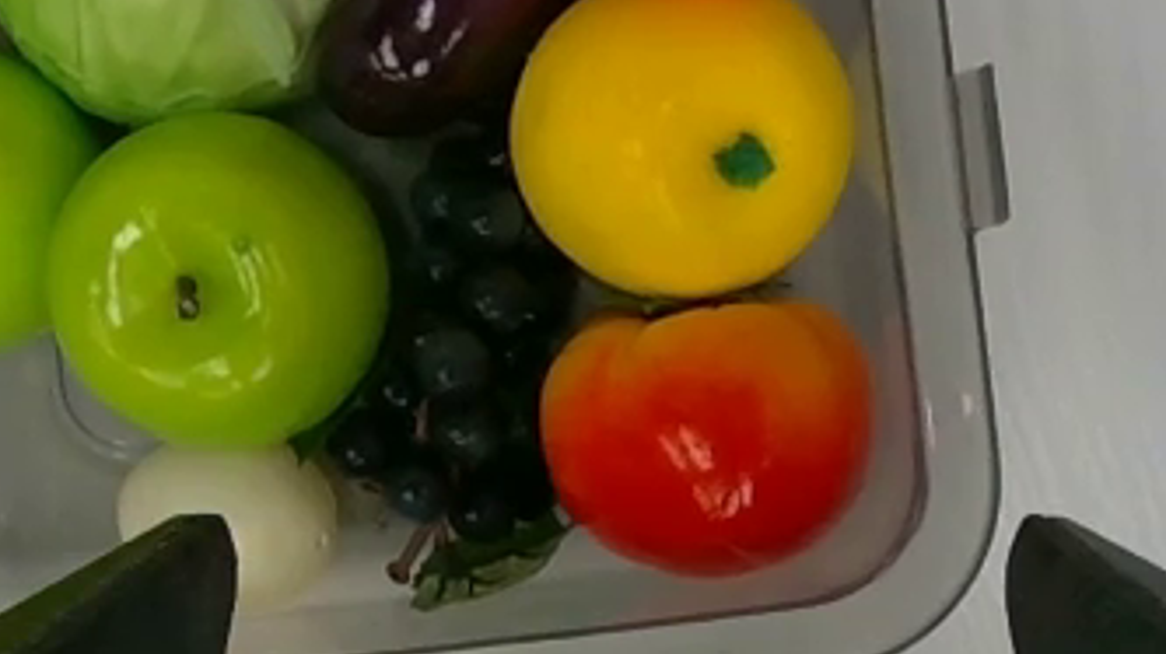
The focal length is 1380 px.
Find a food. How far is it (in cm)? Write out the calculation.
Pixel: (215, 271)
Opposite edges: (47, 281), (386, 281)
Size in pixels = 386 - 47 = 339 px
True size ≈ 7.7 cm
Depth = focal length · true size / size in pixels = 1380 · 7.7 / 339 = 31.3 cm
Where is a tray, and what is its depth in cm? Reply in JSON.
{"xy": [940, 400], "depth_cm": 29.0}
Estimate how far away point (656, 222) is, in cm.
30.1
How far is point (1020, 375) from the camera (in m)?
0.378
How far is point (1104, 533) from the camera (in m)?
0.375
